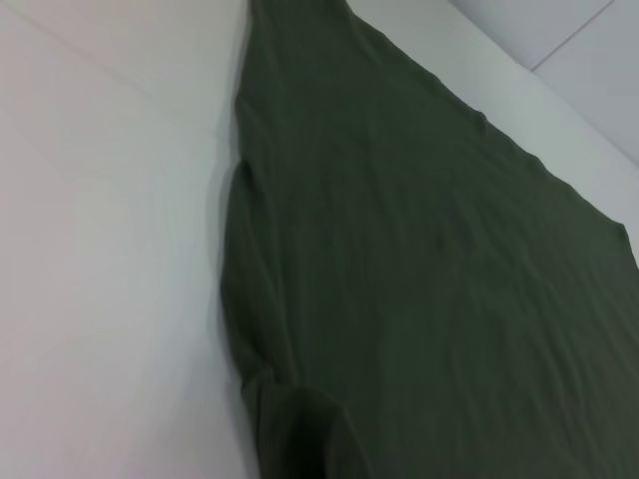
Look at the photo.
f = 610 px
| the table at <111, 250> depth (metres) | 0.224 |
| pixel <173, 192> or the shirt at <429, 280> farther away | shirt at <429, 280> |
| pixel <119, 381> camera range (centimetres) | 19.6 |
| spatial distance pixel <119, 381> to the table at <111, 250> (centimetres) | 5.1 |
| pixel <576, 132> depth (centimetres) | 88.8 |
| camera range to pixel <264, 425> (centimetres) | 21.6 |
